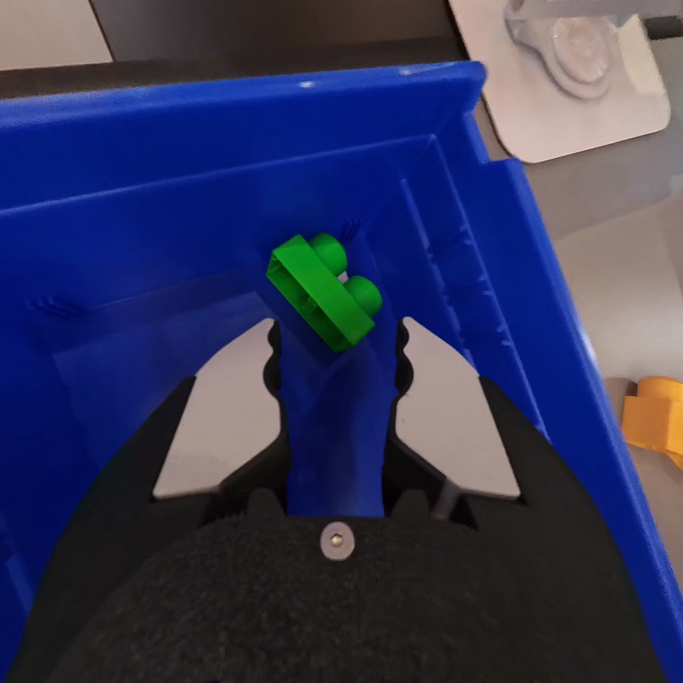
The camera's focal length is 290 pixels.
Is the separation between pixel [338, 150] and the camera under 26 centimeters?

yep

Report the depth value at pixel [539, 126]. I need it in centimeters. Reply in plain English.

Pixel [539, 126] has a depth from the camera of 24 centimeters.

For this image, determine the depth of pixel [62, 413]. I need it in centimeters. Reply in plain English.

Relative to the camera, pixel [62, 413] sits at a depth of 14 centimeters.

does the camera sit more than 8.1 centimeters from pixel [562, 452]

yep

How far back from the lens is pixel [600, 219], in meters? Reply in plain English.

Measured from the camera, pixel [600, 219] is 0.26 meters away.

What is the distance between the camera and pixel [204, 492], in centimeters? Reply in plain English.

The distance from the camera to pixel [204, 492] is 6 centimeters.

